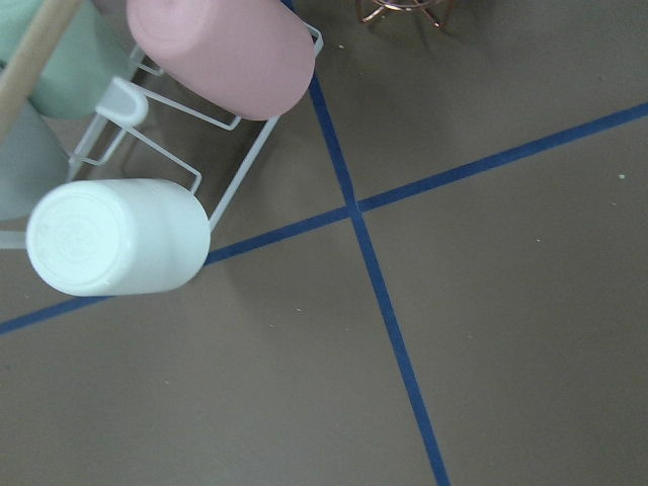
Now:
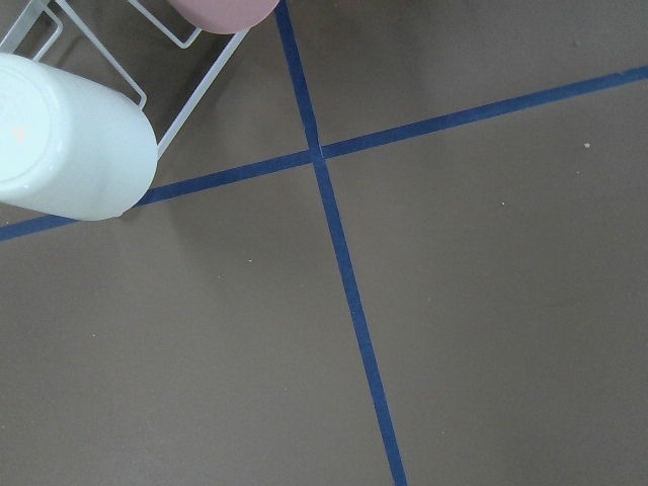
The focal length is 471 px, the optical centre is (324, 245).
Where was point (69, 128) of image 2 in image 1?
[133, 233]
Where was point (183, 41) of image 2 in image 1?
[228, 124]
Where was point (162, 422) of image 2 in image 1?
[232, 460]
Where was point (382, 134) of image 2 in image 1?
[413, 185]
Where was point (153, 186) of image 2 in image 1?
[211, 250]
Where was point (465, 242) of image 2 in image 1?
[503, 281]
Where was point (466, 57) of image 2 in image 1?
[489, 104]
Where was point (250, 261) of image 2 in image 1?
[300, 311]
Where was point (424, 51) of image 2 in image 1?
[448, 103]
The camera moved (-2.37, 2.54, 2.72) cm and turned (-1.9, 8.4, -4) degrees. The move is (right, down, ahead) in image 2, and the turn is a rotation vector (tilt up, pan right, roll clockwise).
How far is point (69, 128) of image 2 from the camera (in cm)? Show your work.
Match in image 1: (133, 233)
Lens distortion: small
Without the rotation = (133, 233) rotated by (1.9, -8.4, 4) degrees = (48, 199)
Parallax in y = 199 - 128 = 71 px
Pixels from centre = 199 - 245 = -46 px
Depth = (focal length * move down - pixels from centre * move ahead) / parallax = (471 * 2.54 - (-46) * 2.72) / 71 = (1196.34 - (-125.12)) / 71 = 1321.46 / 71 = 18.6 cm
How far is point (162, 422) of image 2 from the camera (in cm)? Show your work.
Match in image 1: (232, 460)
Lens distortion: small
Without the rotation = (232, 460) rotated by (1.9, -8.4, 4) degrees = (145, 441)
Parallax in y = 441 - 422 = 19 px
Pixels from centre = 441 - 245 = 196 px
Depth = (focal length * move down - pixels from centre * move ahead) / parallax = (471 * 2.54 - 196 * 2.72) / 19 = (1196.34 - 533.12) / 19 = 663.22 / 19 = 34.9 cm
